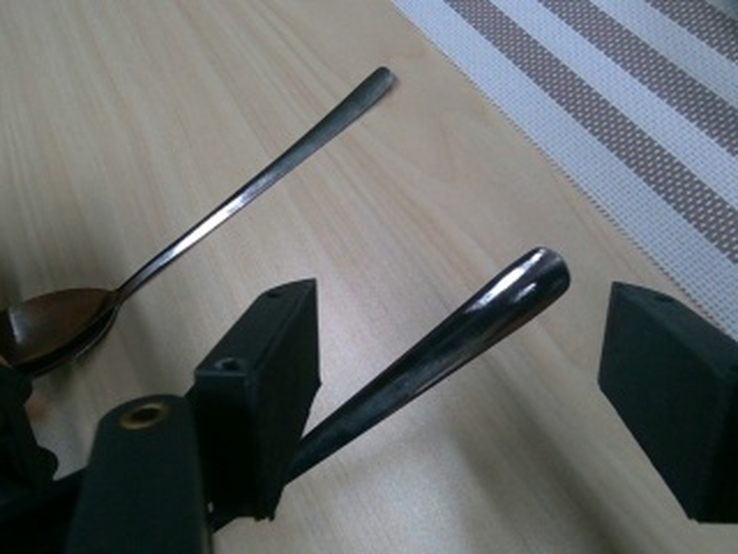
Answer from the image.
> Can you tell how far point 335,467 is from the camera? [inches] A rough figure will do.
Depth: 6in.
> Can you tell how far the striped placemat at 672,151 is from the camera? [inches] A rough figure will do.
Depth: 6in.
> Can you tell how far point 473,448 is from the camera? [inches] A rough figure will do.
Depth: 5in.
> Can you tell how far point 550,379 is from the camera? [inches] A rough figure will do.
Depth: 5in.
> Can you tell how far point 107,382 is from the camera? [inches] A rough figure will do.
Depth: 7in.
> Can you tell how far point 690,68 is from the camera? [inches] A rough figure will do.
Depth: 6in.
